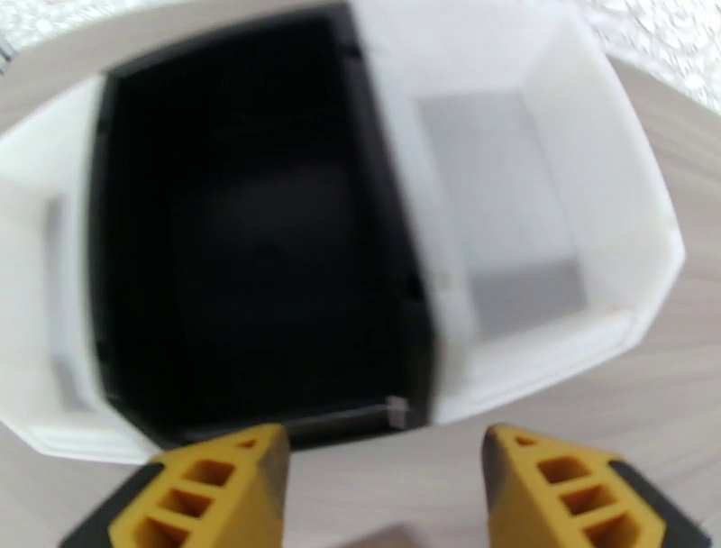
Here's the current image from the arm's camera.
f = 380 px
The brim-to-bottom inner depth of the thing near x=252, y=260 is 7.6 cm.
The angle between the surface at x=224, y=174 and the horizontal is 0 deg.
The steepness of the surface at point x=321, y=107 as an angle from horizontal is 84 deg.
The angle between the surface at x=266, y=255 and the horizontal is 0 deg.
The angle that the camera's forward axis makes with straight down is 8 deg.
